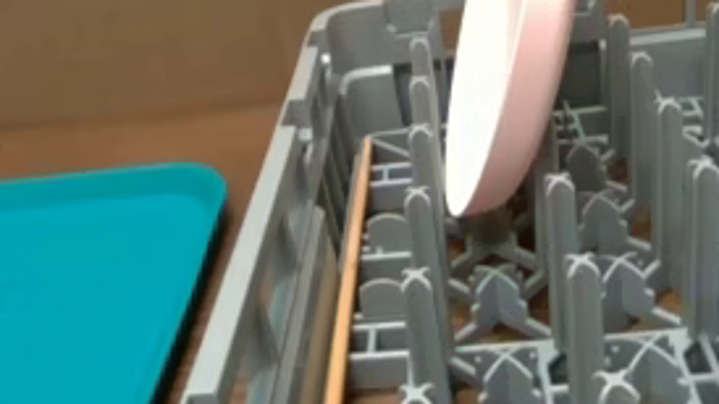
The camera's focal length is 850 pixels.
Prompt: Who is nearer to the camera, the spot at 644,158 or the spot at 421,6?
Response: Measured from the camera, the closer of the spot at 644,158 and the spot at 421,6 is the spot at 644,158.

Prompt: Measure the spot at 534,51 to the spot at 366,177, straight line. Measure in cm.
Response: The vector from the spot at 534,51 to the spot at 366,177 has a length of 19.4 centimeters.

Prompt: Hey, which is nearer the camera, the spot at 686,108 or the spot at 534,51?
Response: Depth-wise, of the spot at 686,108 and the spot at 534,51, the nearer is the spot at 534,51.

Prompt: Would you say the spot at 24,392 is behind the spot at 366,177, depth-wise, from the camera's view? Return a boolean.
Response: False

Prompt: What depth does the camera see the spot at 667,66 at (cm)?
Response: The distance from the camera to the spot at 667,66 is 47.6 centimeters.

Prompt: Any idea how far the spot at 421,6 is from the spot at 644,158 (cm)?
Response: The 3D distance between the spot at 421,6 and the spot at 644,158 comes to 16.0 centimeters.

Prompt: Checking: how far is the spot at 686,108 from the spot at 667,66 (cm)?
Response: The 3D distance between the spot at 686,108 and the spot at 667,66 comes to 2.6 centimeters.

